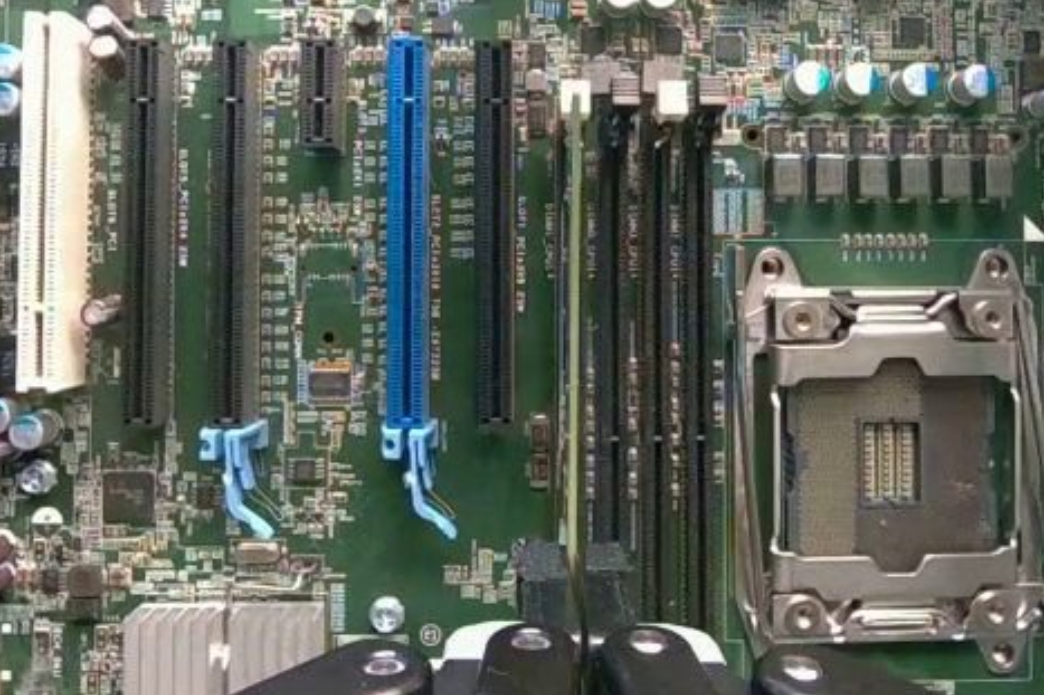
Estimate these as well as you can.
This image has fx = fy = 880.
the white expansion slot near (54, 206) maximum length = 3.4 inches
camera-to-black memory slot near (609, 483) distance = 8.4 inches
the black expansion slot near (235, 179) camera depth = 8.2 inches
